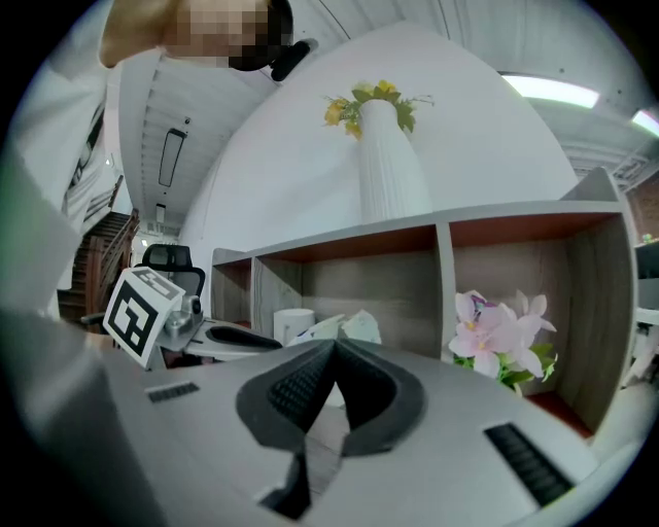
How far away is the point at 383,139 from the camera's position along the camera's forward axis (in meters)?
0.175

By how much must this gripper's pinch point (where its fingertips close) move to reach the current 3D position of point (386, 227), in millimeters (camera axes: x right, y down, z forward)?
(63, -88, 46)

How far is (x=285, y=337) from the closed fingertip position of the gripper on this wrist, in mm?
190

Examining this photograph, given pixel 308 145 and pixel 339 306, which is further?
pixel 308 145

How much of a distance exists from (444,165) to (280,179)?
0.496 meters

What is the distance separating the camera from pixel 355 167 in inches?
13.18

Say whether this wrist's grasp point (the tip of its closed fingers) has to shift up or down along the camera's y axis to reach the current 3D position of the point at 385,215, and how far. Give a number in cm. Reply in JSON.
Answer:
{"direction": "up", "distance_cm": 10.3}

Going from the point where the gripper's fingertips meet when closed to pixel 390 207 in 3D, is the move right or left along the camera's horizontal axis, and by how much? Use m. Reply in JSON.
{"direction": "right", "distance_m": 0.071}

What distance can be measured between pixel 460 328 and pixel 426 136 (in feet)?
1.182

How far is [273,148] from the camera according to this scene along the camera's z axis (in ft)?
1.944

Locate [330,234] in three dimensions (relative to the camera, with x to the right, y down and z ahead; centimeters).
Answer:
(-0.3, -3.4, 19.3)

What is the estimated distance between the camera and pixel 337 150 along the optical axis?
0.375 m

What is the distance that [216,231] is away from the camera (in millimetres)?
872

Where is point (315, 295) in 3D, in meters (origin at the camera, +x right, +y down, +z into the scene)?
(-0.039, 0.081, 0.359)

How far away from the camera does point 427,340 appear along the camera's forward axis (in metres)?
0.219

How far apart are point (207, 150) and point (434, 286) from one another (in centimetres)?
264.0

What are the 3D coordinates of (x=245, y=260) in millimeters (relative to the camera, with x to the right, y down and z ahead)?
(-202, -2, 335)

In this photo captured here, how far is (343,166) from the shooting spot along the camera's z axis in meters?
0.356

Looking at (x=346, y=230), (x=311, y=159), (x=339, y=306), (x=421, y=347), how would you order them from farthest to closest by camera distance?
(x=311, y=159)
(x=339, y=306)
(x=421, y=347)
(x=346, y=230)

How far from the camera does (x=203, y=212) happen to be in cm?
128.9

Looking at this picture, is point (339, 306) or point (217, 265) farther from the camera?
point (217, 265)

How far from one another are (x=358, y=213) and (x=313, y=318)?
0.763 feet

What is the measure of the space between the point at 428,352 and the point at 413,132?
0.438 m

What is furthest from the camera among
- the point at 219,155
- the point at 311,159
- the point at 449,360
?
the point at 219,155

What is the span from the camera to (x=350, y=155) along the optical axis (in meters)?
0.347

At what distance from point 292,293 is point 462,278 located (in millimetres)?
339

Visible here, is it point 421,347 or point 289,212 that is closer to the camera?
point 421,347
